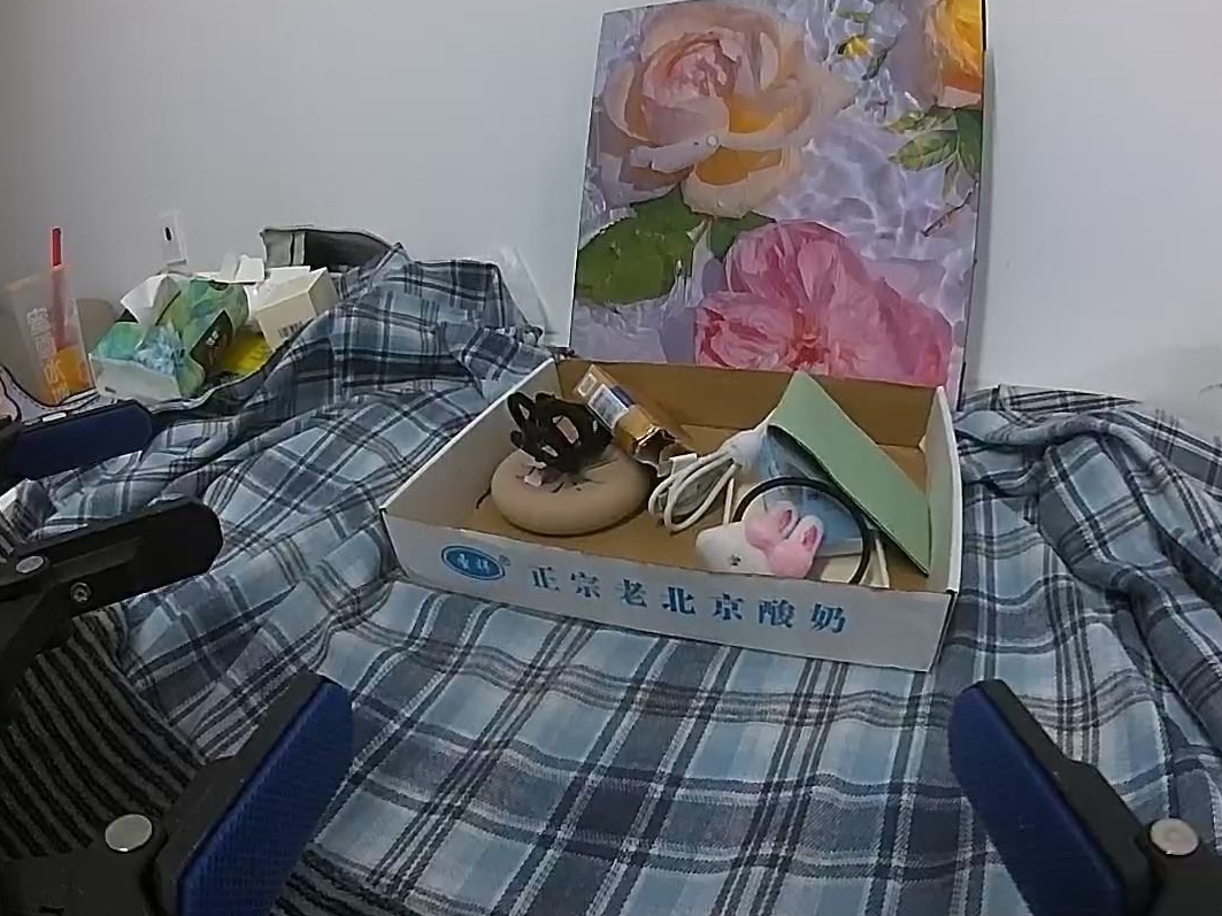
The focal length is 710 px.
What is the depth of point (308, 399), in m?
0.495
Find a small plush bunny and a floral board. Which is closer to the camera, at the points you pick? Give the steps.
Small plush bunny: pixel (773, 543), depth: about 26.8 cm
Floral board: pixel (785, 148), depth: about 43.7 cm
Compare the depths: 26.8 < 43.7
Closer: small plush bunny
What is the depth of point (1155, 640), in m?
0.222
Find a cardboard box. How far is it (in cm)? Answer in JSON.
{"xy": [638, 579], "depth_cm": 26.3}
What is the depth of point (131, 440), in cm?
20.5
